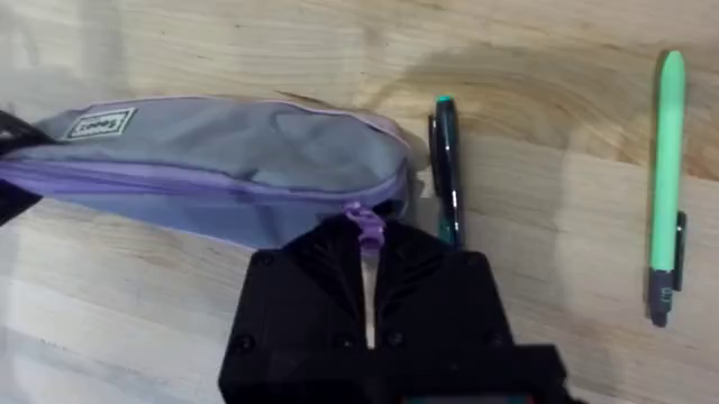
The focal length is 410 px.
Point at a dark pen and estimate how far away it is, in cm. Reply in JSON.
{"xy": [446, 168], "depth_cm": 23.5}
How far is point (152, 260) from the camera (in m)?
0.29
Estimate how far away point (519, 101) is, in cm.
22.8
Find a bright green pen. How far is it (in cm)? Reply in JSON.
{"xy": [669, 178], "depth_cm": 21.3}
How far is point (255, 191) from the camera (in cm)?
19.3
